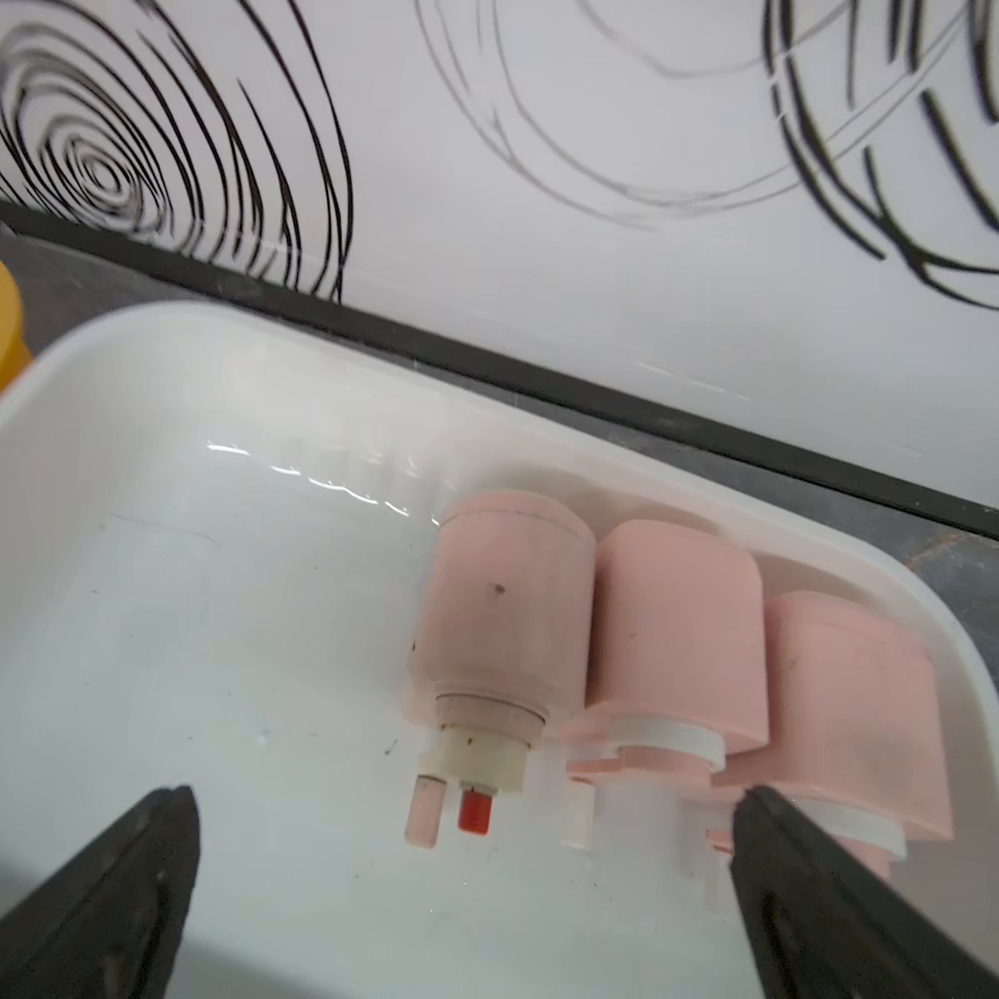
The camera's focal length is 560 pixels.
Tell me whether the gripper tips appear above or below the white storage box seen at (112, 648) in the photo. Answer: The gripper tips appear below the white storage box seen at (112, 648) in the photo.
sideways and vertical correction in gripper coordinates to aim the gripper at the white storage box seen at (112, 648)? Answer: It's 0.139 meters to the left and 0.060 meters down in the gripper's frame.
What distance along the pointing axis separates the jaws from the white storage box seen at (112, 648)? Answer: It's 0.108 meters.
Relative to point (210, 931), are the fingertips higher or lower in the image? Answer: In the image, the fingertips appear higher than point (210, 931).
